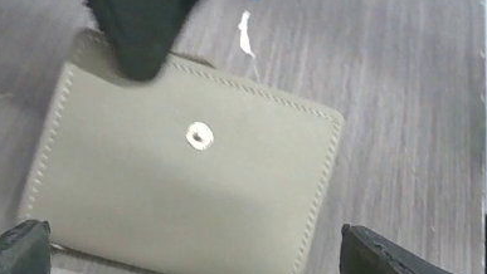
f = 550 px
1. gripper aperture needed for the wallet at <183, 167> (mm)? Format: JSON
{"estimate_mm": 102}
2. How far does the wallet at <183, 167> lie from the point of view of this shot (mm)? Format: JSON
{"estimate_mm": 188}
